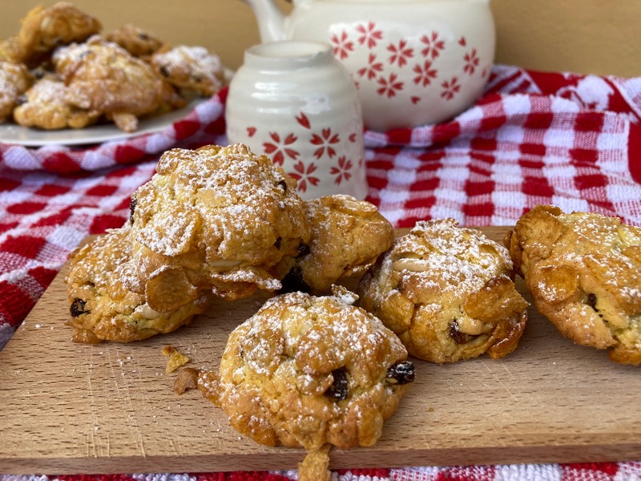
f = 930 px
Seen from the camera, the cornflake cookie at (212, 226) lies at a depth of 0.277 metres.
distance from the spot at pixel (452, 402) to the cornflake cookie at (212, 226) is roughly 0.088 metres
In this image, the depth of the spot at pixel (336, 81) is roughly 0.389 metres.
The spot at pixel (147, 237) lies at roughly 0.282 metres from the camera.
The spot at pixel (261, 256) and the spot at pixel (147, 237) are 0.035 metres apart.
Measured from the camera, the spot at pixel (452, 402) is 0.272 metres away.
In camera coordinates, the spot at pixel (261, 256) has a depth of 0.283 metres.
